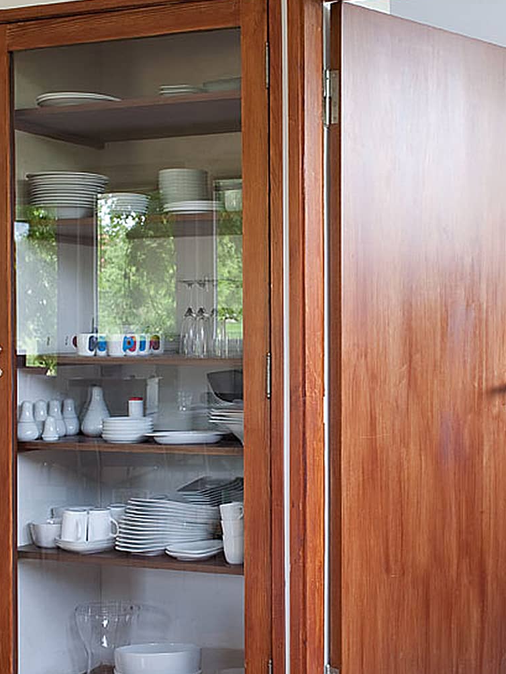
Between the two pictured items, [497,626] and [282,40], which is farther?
[497,626]

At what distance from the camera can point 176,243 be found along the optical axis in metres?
3.07

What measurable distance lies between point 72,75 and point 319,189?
79 cm

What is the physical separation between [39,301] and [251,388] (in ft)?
2.33

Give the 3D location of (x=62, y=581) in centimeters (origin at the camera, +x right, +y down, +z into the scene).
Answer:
(-54, 69, 326)

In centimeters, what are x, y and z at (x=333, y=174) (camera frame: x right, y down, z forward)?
(21, -42, 300)

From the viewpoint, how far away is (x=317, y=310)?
2.95m

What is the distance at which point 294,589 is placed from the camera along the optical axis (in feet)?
9.50

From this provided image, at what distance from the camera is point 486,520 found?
3.42m

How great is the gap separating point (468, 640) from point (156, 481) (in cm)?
106

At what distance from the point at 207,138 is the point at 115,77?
13.0 inches

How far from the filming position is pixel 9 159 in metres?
3.27

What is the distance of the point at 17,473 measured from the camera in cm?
327

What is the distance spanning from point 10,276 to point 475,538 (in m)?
1.55

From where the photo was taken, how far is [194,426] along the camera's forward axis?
3057mm

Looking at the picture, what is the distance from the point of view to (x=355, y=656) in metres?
3.01

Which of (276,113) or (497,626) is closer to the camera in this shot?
(276,113)

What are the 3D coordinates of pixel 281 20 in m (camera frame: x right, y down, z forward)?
(0.07, -0.79, 2.91)

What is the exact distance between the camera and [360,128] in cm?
305

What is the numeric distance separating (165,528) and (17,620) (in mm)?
530
